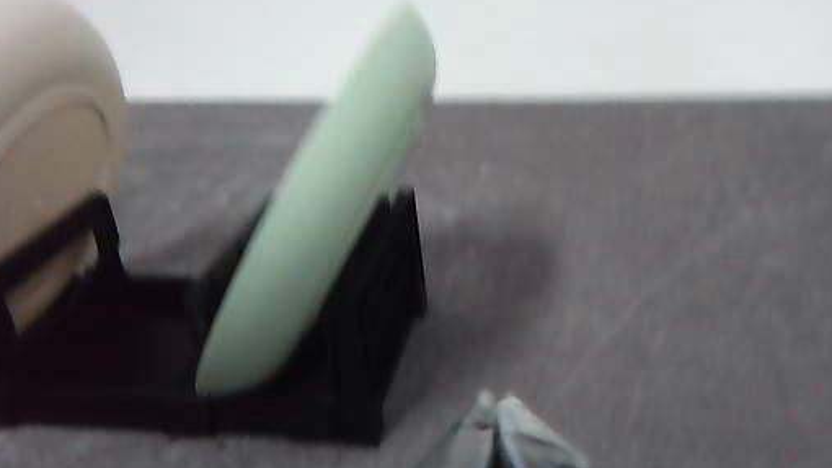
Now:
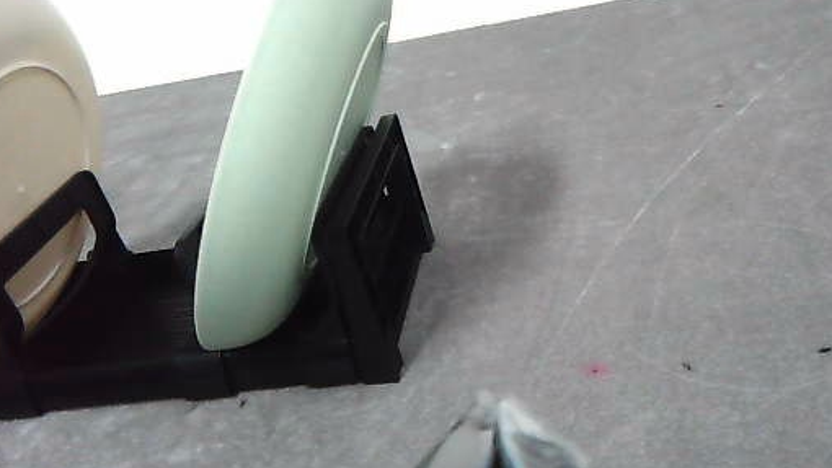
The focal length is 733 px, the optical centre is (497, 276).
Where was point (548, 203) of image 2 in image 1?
[542, 289]
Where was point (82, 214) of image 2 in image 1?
[90, 235]
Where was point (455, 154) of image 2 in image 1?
[457, 224]
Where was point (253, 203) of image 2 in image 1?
[280, 267]
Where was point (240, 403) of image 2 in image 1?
[219, 447]
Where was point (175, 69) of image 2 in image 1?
[191, 92]
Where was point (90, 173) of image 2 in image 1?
[105, 198]
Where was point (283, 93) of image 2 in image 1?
[326, 171]
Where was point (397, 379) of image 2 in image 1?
[376, 443]
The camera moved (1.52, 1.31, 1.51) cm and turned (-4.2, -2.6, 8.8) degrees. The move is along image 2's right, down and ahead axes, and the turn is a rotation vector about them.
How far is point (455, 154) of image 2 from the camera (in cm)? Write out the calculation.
Match in image 1: (457, 224)
Lens distortion: small
Without the rotation = (457, 224) rotated by (4.2, 2.6, -8.8) degrees = (478, 174)
Disparity in x = 478 − 455 = 23 px
Pixels from centre = 478 − 497 = -19 px
Depth = (focal length × move right − pixels from centre × move ahead) ÷ disparity = (733 × 1.52 − (-19) × 1.51) ÷ 23 = (1114.16 − (-28.69)) ÷ 23 = 1142.85 ÷ 23 = 49.7 cm
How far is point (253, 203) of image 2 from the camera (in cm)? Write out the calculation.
Match in image 1: (280, 267)
Lens distortion: small
Without the rotation = (280, 267) rotated by (4.2, 2.6, -8.8) degrees = (312, 244)
Disparity in x = 312 − 253 = 59 px
Pixels from centre = 312 − 497 = -185 px
Depth = (focal length × move right − pixels from centre × move ahead) ÷ disparity = (733 × 1.52 − (-185) × 1.51) ÷ 59 = (1114.16 − (-279.35)) ÷ 59 = 1393.51 ÷ 59 = 23.6 cm
